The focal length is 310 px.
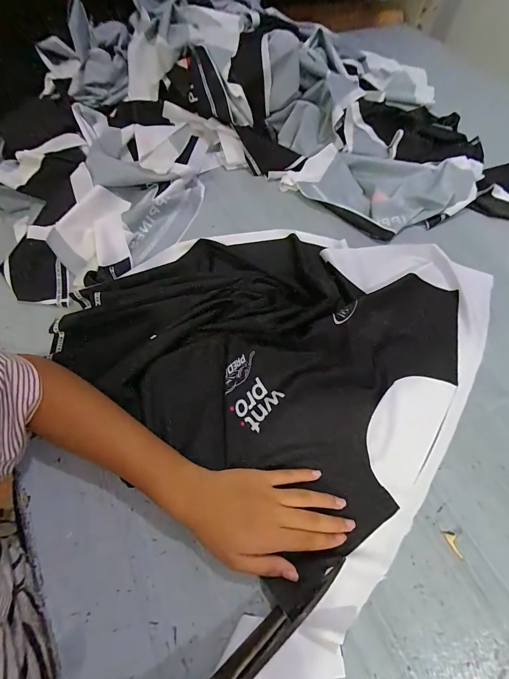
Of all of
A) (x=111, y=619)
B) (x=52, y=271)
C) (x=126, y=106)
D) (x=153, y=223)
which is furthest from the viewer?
(x=126, y=106)

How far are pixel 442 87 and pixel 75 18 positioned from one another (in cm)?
108.4

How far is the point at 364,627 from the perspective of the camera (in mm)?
282

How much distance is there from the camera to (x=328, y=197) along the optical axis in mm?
528

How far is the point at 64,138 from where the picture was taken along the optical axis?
1.515 ft

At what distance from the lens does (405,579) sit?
302mm

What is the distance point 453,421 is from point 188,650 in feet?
1.188

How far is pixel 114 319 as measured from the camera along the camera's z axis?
1.295ft

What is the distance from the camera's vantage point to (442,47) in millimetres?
961

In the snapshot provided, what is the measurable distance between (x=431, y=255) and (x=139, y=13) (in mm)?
731

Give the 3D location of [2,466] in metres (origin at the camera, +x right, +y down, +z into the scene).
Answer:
(-0.239, 0.121, 0.294)

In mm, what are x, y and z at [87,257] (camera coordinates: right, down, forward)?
(-238, -116, 442)

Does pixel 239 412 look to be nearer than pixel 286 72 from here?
Yes

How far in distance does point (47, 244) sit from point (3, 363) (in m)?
0.225

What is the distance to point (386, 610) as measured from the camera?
0.289m

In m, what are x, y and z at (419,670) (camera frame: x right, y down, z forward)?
(0.144, 0.290, 0.272)

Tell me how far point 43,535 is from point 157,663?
0.501 feet

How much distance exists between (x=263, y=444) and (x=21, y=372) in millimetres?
253

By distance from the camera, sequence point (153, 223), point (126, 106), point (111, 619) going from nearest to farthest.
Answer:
point (111, 619), point (153, 223), point (126, 106)

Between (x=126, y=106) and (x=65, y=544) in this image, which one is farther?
(x=126, y=106)

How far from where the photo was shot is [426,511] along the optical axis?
332mm

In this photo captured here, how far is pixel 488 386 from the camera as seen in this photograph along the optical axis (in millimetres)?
406
